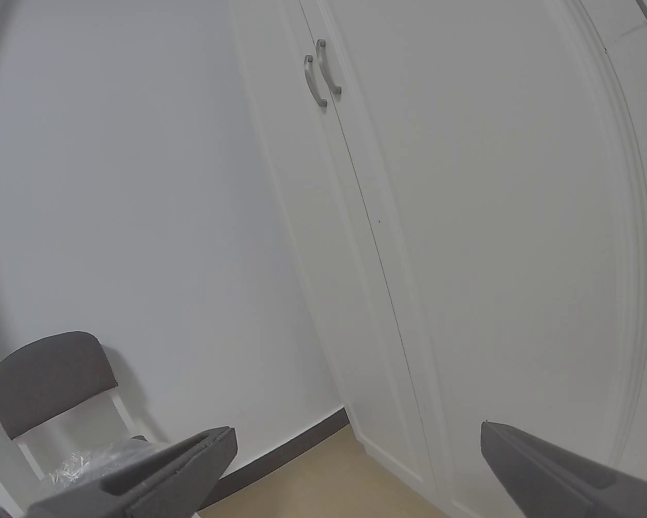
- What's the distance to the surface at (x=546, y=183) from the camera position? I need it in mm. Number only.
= 186
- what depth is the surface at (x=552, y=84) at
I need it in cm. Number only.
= 15.5
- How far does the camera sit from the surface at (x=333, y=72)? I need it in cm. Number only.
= 39.1
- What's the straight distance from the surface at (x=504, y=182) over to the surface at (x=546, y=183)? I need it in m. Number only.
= 0.043
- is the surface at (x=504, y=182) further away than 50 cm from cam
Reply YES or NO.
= NO
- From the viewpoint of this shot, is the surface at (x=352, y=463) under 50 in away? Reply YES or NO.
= YES
